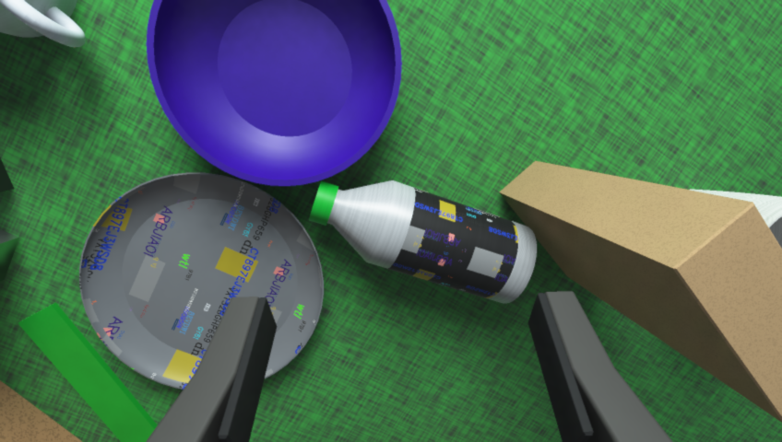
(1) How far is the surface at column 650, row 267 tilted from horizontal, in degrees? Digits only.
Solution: 90
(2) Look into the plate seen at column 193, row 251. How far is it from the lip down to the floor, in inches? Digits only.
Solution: 0.6
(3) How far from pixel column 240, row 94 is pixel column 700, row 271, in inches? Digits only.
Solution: 11.5
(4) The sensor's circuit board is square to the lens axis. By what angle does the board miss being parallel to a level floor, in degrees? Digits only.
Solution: 14
